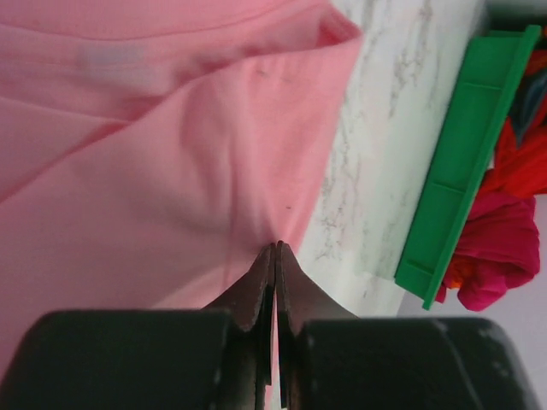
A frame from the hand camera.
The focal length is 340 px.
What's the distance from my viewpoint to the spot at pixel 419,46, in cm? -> ~25.9 cm
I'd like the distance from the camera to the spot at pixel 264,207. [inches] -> ~5.6 in
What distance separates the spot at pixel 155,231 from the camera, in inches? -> ~4.4 in
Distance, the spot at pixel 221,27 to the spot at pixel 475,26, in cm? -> ~38.3 cm
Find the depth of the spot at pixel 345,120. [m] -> ~0.204 m
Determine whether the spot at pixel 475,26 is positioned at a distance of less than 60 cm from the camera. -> yes
